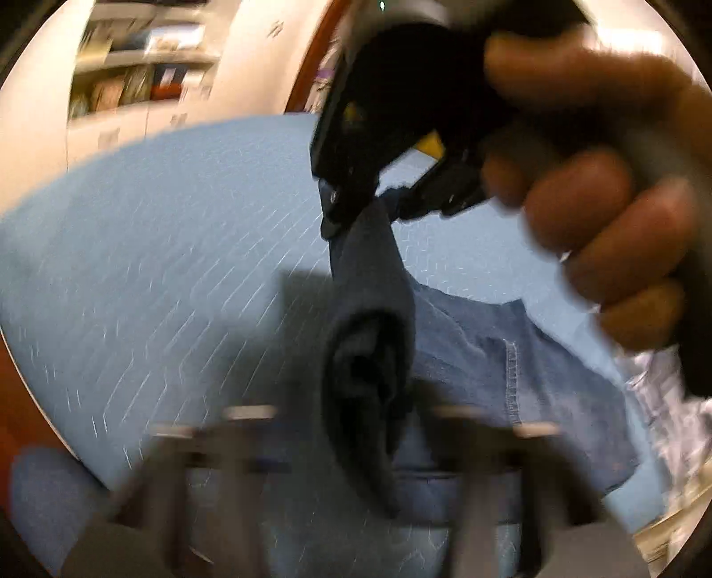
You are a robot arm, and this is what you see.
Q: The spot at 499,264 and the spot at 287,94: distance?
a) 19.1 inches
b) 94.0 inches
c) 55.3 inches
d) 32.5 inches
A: b
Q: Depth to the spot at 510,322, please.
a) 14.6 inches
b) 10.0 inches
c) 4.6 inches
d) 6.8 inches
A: a
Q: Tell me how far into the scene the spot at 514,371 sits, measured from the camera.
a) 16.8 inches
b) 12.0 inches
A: b
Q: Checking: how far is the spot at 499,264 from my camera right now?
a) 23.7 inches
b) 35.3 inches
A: a
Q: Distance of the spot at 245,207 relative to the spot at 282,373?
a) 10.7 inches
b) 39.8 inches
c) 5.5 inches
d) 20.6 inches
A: a
